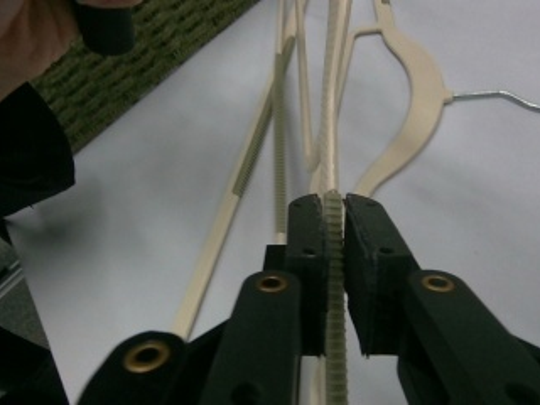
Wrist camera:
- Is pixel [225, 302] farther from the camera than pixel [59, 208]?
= no
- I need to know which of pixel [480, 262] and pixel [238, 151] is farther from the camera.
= pixel [238, 151]
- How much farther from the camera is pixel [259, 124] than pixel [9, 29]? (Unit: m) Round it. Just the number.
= 0.09
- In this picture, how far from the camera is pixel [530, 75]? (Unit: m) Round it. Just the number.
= 0.20
